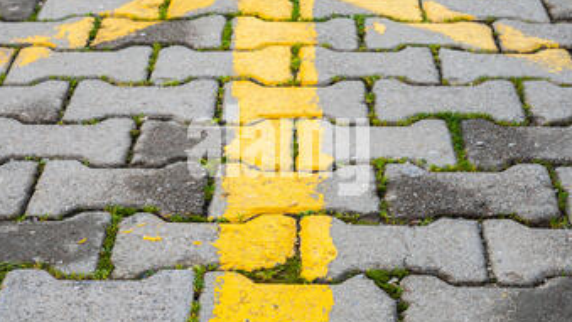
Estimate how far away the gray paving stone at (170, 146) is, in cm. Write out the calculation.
Opposite edges: (136, 141), (210, 146)
Physical size ~ 24.9 cm
Size in pixels = sqrt((210 - 136)**2 + (146 - 141)**2) = 74 px
Focal length ~ 780 px
Depth = focal length * physical size / size in pixels = 780 * 24.9 / 74 = 262.5 cm
